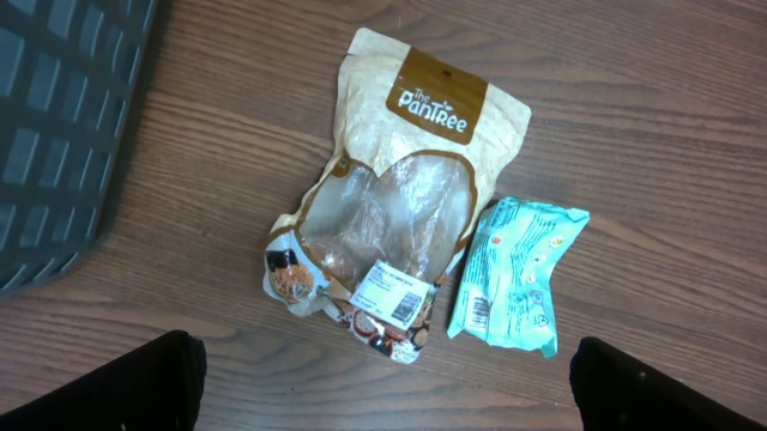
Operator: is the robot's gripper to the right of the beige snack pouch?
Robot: Yep.
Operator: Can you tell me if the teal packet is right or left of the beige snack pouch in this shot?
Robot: right
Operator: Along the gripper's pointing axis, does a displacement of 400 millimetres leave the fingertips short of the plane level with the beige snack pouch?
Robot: Nope.
